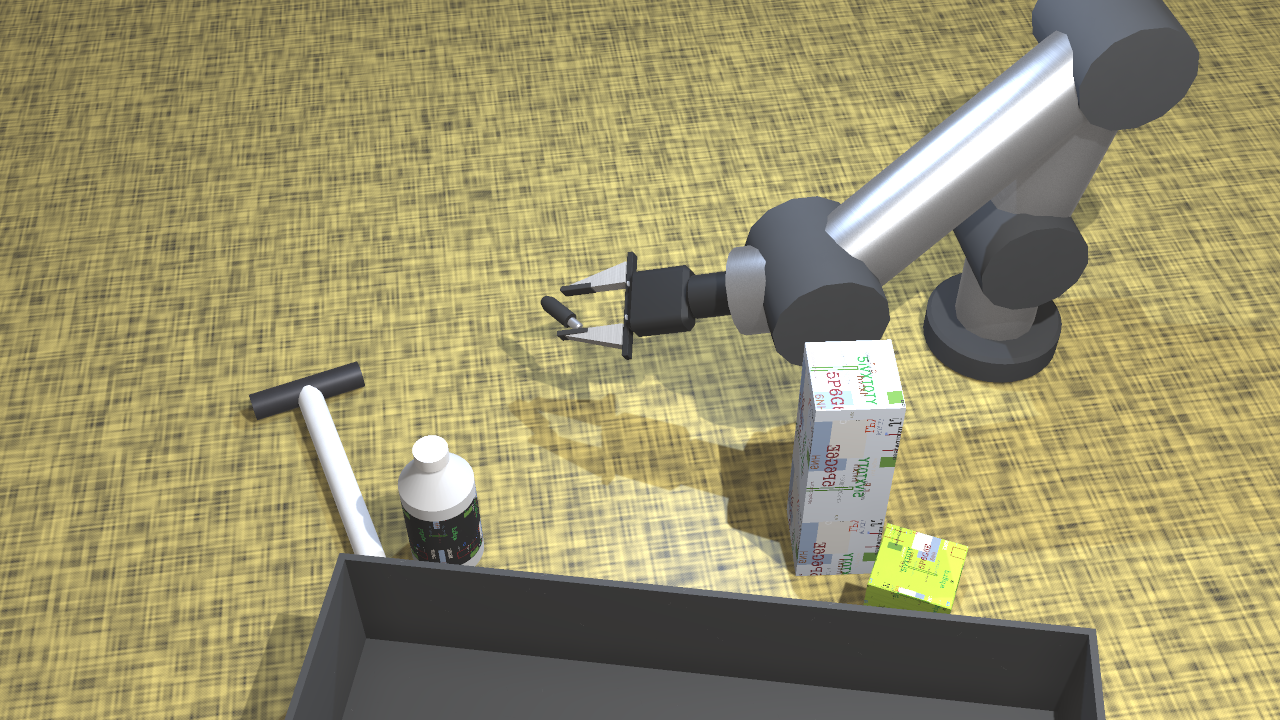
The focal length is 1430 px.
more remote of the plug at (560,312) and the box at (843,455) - The plug.
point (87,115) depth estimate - 1.76 metres.
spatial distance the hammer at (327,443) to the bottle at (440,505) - 0.20 metres.
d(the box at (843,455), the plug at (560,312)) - 0.33 metres.
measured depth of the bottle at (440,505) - 1.21 metres.
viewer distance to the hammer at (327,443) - 1.36 metres.
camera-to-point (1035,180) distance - 1.29 metres.
